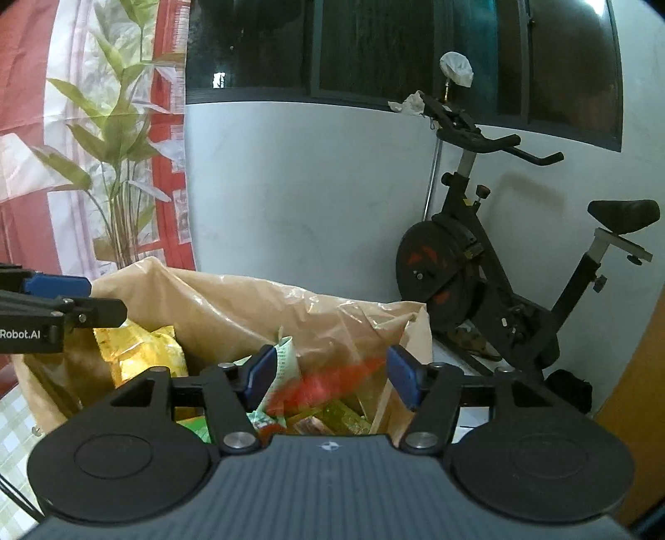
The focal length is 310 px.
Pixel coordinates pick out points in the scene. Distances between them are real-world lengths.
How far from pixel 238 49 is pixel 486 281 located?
1321 millimetres

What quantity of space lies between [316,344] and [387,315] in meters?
0.06

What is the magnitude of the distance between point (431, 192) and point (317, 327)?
1.36 m

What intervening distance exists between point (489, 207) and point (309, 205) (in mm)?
773

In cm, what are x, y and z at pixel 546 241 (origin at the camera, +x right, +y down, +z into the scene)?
(82.3, -12.4, 96.5)

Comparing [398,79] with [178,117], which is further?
[398,79]

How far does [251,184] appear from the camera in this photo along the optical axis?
1056 mm

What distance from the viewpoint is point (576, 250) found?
2.787ft

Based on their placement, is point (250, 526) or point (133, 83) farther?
point (133, 83)

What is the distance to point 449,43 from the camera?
1240mm

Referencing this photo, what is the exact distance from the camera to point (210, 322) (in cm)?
28.8

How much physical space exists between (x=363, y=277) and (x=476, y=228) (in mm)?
590

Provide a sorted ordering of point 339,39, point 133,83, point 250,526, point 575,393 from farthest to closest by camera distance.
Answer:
point 339,39 > point 575,393 > point 133,83 > point 250,526

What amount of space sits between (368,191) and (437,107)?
0.47m

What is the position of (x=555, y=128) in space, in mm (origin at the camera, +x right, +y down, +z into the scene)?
(917, -593, 905)

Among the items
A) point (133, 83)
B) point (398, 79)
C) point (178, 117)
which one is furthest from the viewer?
point (398, 79)

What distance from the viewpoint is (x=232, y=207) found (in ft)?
3.45

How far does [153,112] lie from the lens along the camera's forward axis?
21.70 inches

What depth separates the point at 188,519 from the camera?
0.03 meters

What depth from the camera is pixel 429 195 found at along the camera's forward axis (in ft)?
4.70

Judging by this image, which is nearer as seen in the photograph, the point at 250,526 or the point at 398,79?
the point at 250,526

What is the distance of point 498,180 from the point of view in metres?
1.13

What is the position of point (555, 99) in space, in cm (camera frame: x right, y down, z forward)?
(92.4, -71.7, 86.6)
